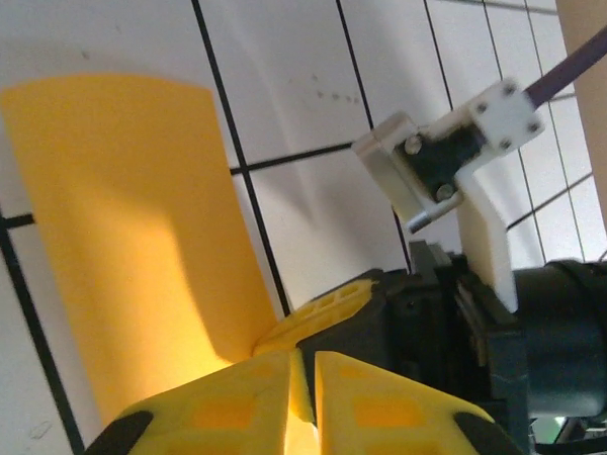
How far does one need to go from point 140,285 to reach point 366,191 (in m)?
0.142

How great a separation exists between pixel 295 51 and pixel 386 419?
0.654ft

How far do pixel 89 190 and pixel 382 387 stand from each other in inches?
5.10

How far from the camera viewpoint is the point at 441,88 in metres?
0.308

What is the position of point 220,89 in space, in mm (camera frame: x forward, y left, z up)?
(188, 40, 65)

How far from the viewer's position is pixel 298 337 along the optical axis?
165 millimetres

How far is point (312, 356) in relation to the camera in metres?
0.152

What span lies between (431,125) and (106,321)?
0.137 meters

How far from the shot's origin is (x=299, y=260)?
207mm

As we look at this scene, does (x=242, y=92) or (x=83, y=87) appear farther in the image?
(x=242, y=92)

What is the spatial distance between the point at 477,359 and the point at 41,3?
0.646ft

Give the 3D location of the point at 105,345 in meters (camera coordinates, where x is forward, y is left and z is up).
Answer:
(0.147, 0.074, -0.044)

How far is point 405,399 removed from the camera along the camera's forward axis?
70 millimetres

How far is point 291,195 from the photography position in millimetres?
208

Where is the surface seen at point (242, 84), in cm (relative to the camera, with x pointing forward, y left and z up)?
(19.6, 3.0, 7.1)

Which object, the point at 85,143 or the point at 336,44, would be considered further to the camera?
the point at 336,44

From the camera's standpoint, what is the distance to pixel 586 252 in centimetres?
46.4

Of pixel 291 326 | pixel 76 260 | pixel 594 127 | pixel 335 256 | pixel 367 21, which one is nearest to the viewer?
pixel 76 260

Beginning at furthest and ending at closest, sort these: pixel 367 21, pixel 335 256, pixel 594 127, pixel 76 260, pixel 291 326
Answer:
pixel 594 127
pixel 367 21
pixel 335 256
pixel 291 326
pixel 76 260

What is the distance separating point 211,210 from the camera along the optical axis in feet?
0.588

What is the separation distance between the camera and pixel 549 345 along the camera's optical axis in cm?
13.6

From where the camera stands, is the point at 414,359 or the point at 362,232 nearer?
the point at 414,359

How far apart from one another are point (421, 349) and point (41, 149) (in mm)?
156
